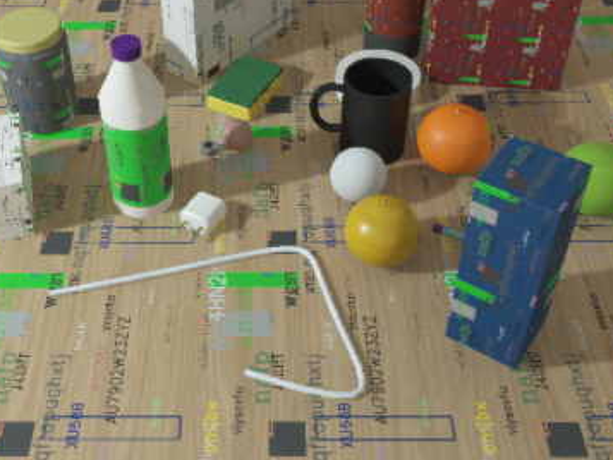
Query: Distance from the ball @ (236, 134) to the bottle @ (136, 133)?
Result: About 16.8 cm
Query: Does the ball @ (236, 134) appear closer to the camera than pixel (514, 280) in this picture?
Result: No
Query: Compare the depth of the bottle @ (136, 133) and pixel (196, 131). Which is farther?
Result: Pixel (196, 131)
